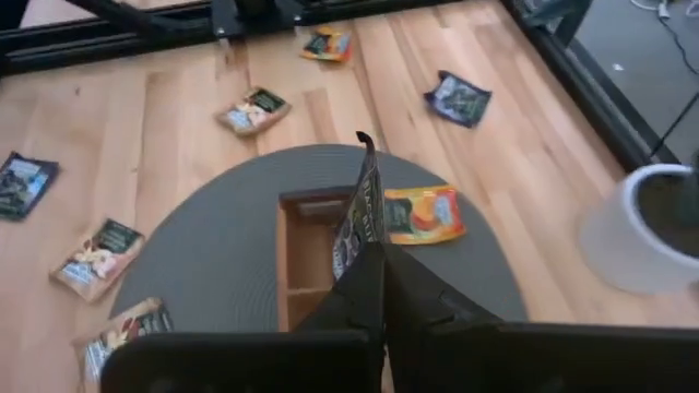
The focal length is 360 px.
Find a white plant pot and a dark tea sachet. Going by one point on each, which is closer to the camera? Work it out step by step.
White plant pot: pixel (635, 261), depth ≈ 28.7 cm
Dark tea sachet: pixel (457, 99), depth ≈ 43.0 cm
Comparison: 28.7 < 43.0
Closer to the camera: white plant pot
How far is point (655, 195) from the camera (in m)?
0.288
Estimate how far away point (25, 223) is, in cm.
37.0
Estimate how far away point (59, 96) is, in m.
0.462
